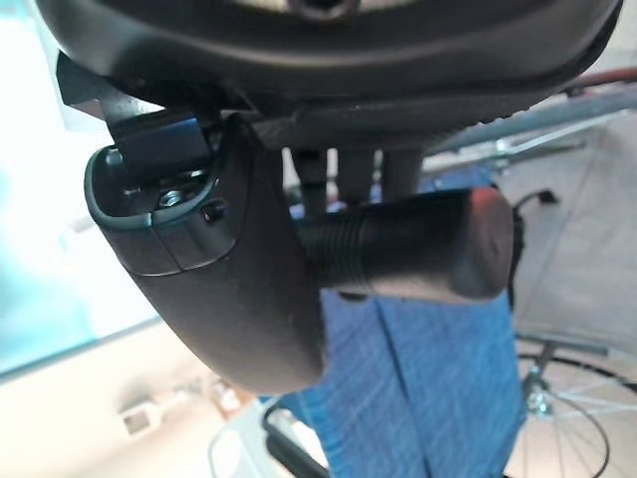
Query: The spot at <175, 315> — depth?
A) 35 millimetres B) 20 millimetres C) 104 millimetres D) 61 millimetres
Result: D
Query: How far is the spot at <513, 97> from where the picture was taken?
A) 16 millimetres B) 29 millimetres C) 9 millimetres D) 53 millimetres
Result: D
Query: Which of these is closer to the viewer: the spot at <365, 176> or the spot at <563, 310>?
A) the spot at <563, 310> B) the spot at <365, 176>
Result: B
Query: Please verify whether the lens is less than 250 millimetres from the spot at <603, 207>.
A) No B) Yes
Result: A
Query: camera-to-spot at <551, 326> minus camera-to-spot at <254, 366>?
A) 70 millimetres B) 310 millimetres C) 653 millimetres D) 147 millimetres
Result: C
